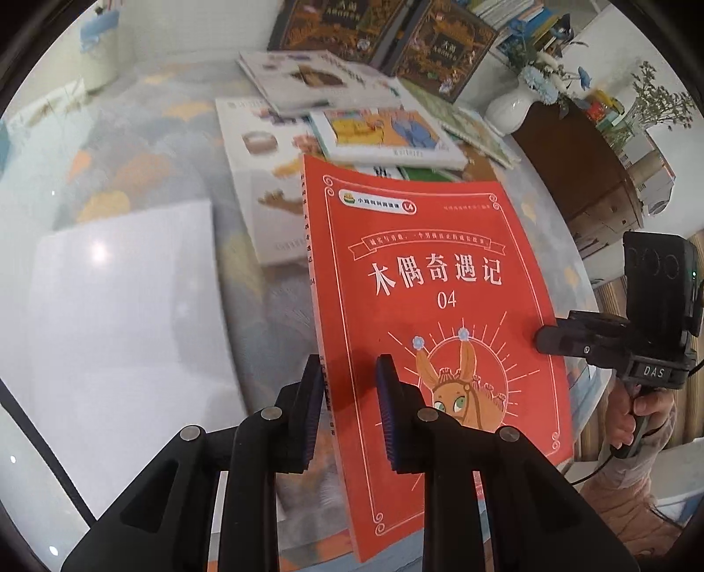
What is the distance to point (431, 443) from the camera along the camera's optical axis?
6.7 centimetres

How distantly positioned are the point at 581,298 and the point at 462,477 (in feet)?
1.762

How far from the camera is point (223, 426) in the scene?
128 mm

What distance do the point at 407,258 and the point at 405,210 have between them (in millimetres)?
34

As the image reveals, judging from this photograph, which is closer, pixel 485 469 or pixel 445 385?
pixel 485 469

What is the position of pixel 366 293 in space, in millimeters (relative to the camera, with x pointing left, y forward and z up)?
(-8, 136, 0)

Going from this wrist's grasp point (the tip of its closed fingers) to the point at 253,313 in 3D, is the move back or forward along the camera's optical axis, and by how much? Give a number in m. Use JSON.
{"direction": "forward", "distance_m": 0.036}

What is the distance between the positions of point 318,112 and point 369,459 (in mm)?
309

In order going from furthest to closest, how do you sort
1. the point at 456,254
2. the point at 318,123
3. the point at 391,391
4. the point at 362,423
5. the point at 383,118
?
the point at 383,118 > the point at 318,123 > the point at 456,254 > the point at 362,423 > the point at 391,391

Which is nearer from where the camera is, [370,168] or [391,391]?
[391,391]

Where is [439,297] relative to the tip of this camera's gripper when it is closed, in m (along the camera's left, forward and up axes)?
(-0.051, 0.019, 0.033)

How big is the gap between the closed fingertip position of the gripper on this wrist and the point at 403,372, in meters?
0.028

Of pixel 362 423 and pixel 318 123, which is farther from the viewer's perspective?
pixel 318 123

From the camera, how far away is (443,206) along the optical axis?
172 millimetres

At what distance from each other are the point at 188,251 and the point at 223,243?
2.7cm

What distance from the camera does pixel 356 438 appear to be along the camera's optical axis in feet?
0.356

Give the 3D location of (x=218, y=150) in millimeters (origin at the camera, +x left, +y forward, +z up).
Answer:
(117, 196, 128)

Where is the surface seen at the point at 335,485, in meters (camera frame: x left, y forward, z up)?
(0.010, 0.145, -0.126)

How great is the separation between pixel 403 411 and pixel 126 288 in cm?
17.0

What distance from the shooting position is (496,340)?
14.6 cm

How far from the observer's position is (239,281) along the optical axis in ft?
0.555

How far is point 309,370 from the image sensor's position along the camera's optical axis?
105 millimetres

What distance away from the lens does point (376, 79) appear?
30.6cm

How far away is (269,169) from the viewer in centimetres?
20.4

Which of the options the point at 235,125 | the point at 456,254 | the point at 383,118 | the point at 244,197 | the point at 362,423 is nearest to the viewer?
the point at 362,423

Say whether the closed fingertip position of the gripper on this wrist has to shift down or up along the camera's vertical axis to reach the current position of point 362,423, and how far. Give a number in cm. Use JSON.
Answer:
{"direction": "down", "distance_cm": 2.4}

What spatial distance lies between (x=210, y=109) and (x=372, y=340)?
0.944 ft
